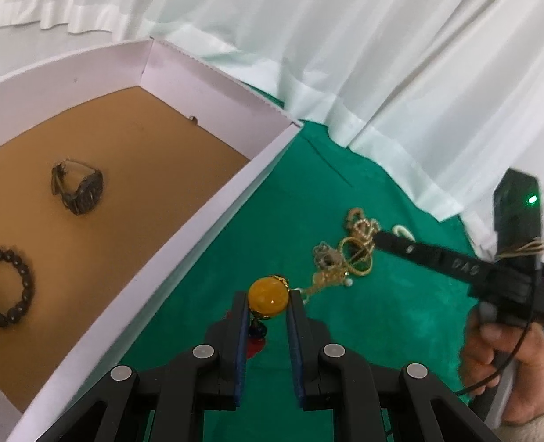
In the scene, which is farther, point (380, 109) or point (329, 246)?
point (380, 109)

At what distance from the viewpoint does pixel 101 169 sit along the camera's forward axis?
0.892ft

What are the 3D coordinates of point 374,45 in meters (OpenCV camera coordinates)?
(0.240, -0.407, 0.497)

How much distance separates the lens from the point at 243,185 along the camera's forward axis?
231mm

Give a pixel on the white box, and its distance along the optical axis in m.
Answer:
(198, 224), 0.182 m

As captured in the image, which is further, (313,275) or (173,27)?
(173,27)

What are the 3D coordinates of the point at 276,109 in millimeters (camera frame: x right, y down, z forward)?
(8, -159, 361)

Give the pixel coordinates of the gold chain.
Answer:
(323, 283)

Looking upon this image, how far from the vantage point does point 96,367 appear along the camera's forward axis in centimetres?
9.9

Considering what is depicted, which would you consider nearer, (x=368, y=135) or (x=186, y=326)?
(x=186, y=326)

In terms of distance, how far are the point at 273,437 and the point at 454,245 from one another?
79.7 centimetres

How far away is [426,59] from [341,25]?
0.22m

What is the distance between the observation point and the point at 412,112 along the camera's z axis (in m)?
0.57

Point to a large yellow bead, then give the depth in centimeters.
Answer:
(268, 296), 11.0 centimeters

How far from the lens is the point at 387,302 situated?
402mm

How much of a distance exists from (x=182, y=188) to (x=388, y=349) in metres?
0.37

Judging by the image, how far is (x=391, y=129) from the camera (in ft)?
2.04

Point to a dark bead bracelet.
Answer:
(2, 287)

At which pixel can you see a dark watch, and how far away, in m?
[81, 192], 0.212 m

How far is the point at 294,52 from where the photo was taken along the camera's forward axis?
53.4 centimetres

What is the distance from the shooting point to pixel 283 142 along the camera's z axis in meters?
0.31

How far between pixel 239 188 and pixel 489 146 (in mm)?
754
